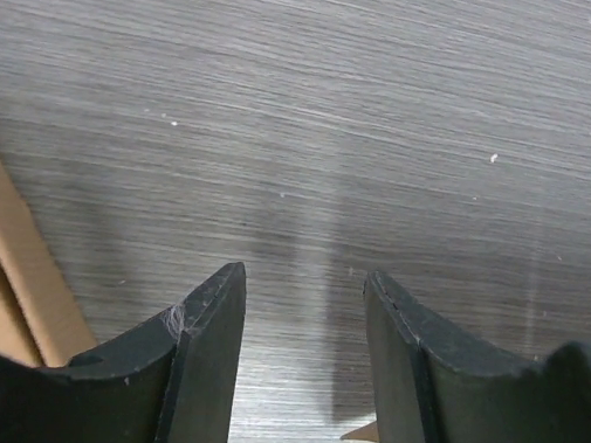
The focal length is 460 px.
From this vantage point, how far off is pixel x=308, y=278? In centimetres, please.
Around 24.5 centimetres.
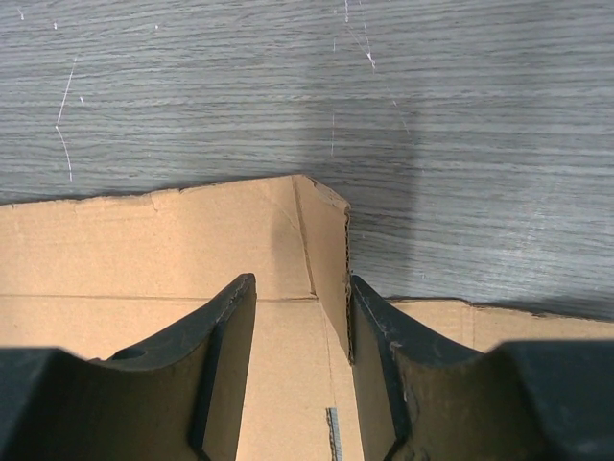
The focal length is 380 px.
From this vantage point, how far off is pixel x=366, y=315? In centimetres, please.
Around 9.9 centimetres.
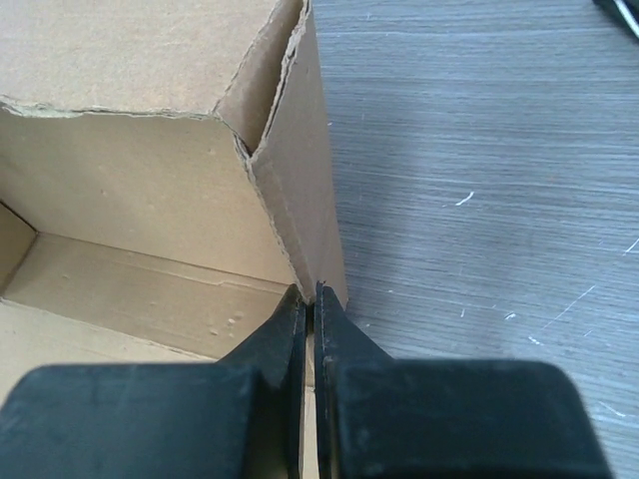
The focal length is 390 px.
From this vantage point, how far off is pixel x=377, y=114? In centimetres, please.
Around 25.9 centimetres.
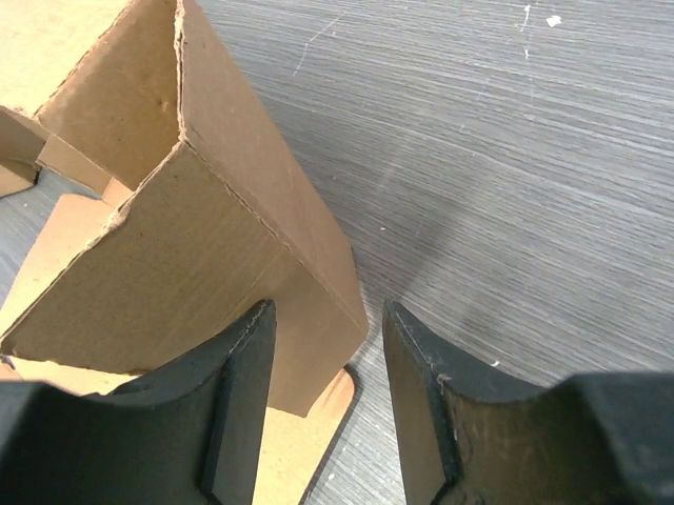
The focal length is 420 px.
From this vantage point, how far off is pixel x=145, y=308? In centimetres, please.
Around 11.7 centimetres.
